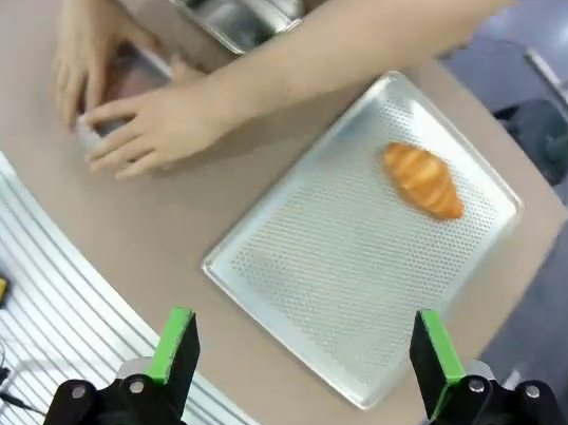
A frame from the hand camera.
[request] Determine whether pixel (302, 267) or pixel (120, 159) is closer to the camera.
[reply] pixel (120, 159)
[request] Calculate the distance from pixel (406, 359) to pixel (120, 159).
[reply] 46.4cm
[request] What is the true 3D distance from pixel (302, 267) to pixel (110, 203)?
[reply] 27.9cm
[request] Say which is more distant from the camera: pixel (532, 91) or pixel (110, 203).
[reply] pixel (532, 91)
